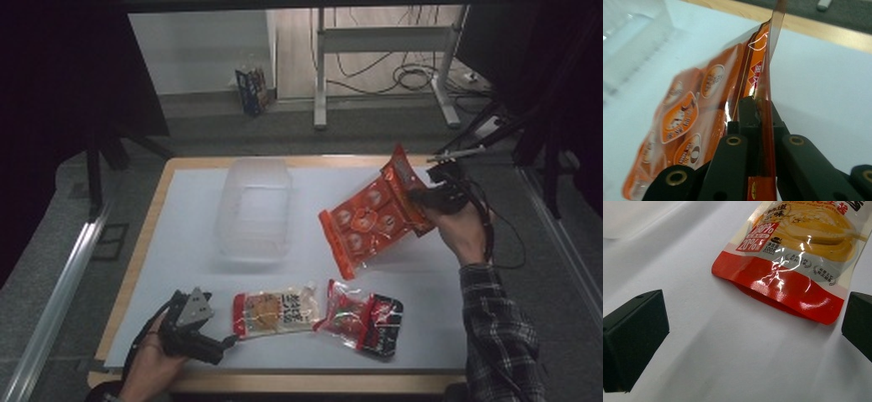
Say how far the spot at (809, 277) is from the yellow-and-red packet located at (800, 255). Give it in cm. It's about 1.6 centimeters.
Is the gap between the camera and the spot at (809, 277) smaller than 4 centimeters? no
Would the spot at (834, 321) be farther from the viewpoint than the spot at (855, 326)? yes
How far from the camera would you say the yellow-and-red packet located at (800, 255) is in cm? About 11.3 centimeters from the camera.
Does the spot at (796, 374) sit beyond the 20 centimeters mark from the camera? no
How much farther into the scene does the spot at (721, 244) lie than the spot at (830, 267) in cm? The spot at (721, 244) sits 3.8 centimeters further back.
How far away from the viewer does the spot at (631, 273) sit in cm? It's 14.8 centimeters away.
